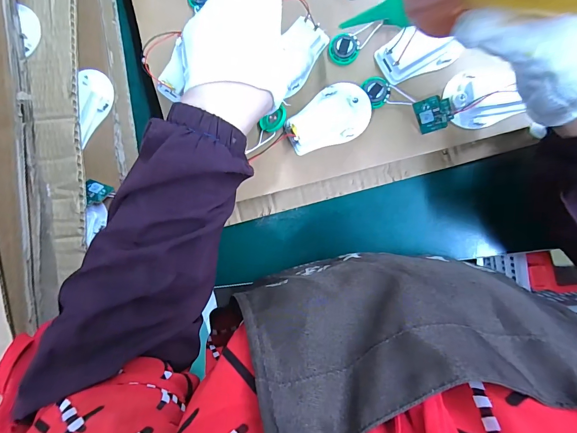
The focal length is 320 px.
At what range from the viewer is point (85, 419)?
6.99 inches

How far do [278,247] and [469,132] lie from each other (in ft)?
0.709

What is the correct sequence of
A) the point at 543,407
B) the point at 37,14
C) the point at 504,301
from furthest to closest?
1. the point at 37,14
2. the point at 504,301
3. the point at 543,407

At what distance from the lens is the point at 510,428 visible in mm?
142

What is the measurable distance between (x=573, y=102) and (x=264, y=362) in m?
0.228

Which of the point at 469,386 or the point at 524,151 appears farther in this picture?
the point at 524,151

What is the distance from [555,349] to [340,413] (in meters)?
0.117

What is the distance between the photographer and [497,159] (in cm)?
31.6

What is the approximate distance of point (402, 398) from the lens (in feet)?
0.485

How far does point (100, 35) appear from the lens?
32.7 centimetres

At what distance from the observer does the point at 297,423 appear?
0.152 metres

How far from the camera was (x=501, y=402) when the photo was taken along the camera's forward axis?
152 millimetres

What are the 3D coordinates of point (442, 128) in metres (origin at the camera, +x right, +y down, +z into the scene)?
(0.139, -0.080, 0.287)

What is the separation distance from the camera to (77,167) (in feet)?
0.975

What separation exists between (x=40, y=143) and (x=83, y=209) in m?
0.071

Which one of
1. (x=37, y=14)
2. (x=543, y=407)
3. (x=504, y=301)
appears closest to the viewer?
(x=543, y=407)

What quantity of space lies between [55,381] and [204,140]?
0.567ft

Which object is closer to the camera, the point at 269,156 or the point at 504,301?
the point at 504,301

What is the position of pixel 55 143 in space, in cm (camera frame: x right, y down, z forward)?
(-21.5, -6.7, 29.4)

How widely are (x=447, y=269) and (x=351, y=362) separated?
9.2 cm

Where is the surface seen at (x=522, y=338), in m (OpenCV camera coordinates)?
(0.127, 0.066, 0.173)

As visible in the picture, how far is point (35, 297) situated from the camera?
10.18 inches
